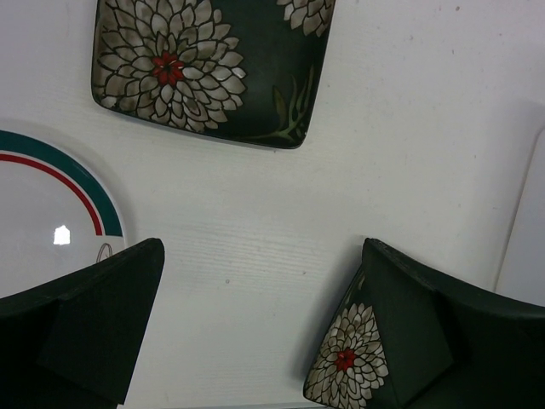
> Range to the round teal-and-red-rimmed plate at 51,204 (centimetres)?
28.2 centimeters
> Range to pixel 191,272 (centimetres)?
33.2 centimeters
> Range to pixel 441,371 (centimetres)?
8.2 centimeters
